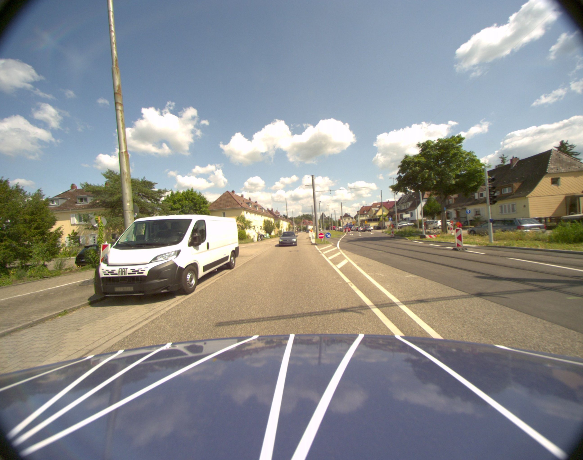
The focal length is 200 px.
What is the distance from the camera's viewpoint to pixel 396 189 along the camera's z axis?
24.8m

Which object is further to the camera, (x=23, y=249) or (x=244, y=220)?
(x=244, y=220)

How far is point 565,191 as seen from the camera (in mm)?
25149

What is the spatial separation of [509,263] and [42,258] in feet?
62.4

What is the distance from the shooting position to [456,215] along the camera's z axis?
1534 inches

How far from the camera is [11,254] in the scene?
8.64m

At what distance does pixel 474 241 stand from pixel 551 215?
2122 centimetres

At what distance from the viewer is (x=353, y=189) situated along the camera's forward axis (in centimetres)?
3119

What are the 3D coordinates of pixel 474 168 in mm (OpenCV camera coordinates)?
(17525, -6174, 19680)

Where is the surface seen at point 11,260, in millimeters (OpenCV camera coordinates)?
(-11921, 1191, 8686)

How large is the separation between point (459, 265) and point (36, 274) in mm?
17160

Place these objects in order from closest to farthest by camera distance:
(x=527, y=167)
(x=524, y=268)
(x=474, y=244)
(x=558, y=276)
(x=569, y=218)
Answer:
(x=558, y=276), (x=524, y=268), (x=474, y=244), (x=569, y=218), (x=527, y=167)

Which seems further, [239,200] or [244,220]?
[239,200]

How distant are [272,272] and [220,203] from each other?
117 feet

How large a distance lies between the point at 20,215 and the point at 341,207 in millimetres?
56354

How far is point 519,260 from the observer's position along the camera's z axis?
8511 millimetres

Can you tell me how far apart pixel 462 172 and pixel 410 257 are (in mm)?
15071

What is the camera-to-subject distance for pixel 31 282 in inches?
303

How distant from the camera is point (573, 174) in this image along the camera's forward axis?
2503 centimetres

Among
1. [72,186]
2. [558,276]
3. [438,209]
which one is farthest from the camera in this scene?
[438,209]

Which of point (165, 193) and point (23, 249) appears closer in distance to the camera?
point (23, 249)

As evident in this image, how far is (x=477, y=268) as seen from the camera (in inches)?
298

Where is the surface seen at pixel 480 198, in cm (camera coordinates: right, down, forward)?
(3121, -562, 3401)
